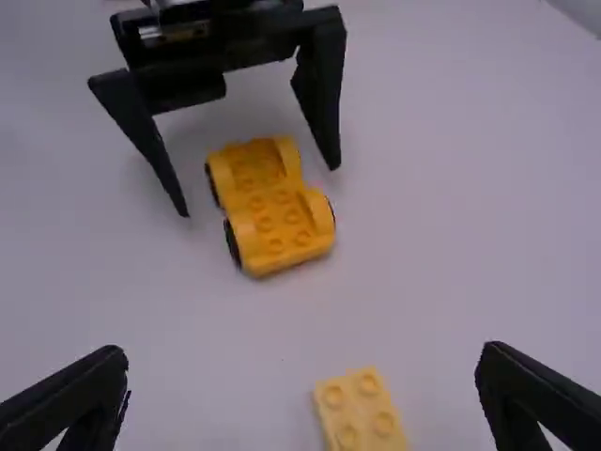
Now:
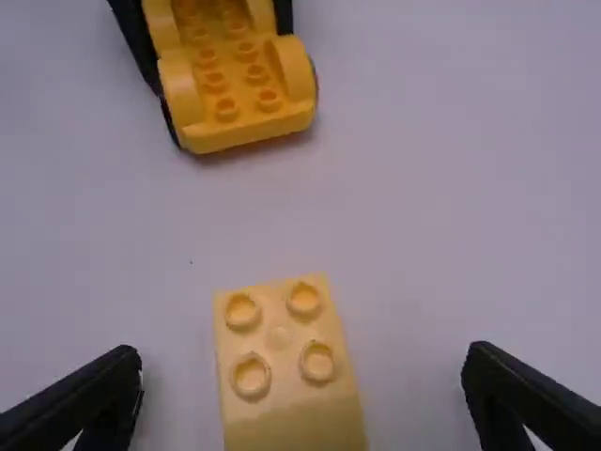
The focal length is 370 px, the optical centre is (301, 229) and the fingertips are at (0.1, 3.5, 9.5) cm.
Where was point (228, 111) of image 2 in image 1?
[277, 246]
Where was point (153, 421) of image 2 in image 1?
out of view
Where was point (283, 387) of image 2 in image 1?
[366, 441]
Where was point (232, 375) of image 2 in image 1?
[337, 437]
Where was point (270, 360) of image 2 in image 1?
[357, 425]
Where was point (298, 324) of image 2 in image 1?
[367, 401]
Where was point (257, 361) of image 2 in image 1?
[350, 427]
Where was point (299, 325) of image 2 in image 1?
[368, 402]
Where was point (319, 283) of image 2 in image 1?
[375, 373]
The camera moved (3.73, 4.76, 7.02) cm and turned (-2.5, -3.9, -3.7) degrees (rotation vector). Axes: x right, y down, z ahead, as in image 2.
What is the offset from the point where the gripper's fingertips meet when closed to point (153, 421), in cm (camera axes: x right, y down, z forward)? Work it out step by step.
Match in image 1: out of view, so can't triangulate
Depth ~ 10.1 cm
Right of the camera = (x - centre x) * depth / focal length = (153 - 301) * 10.1 / 370 = -4.0 cm
Down from the camera = (y - centre y) * depth / focal length = (421 - 229) * 10.1 / 370 = 5.2 cm
From the fingertips = (right, down, depth) - fingertips = (-4.0, 5.2, 10.1) - (0.1, 3.5, 9.5) = (-4.1, 1.7, 0.6) cm
Is that point where the fingertips would close? no
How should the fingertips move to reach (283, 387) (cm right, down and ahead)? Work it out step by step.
Match in image 1: (366, 441)
Lens distortion: small
Without the rotation = (366, 441) rotated by (2.5, 3.9, 3.7) degrees = (377, 427)
Shift in x = 377 - 283 = 94 px
Pixels from centre = 377 - 301 = 76 px
Depth = (focal length * move right - pixels from centre * move ahead) / shift = (370 * 3.73 - 76 * 7.02) / 94 = (1380.1 - 533.52) / 94 = 846.58 / 94 = 9.0 cm
Right of the camera = (x - centre x) * depth / focal length = (283 - 301) * 9.0 / 370 = -0.4 cm
Down from the camera = (y - centre y) * depth / focal length = (387 - 229) * 9.0 / 370 = 3.8 cm
From the fingertips = (right, down, depth) - fingertips = (-0.4, 3.8, 9.0) - (0.1, 3.5, 9.5) = (-0.5, 0.3, -0.5) cm
Is that point where the fingertips would close? yes
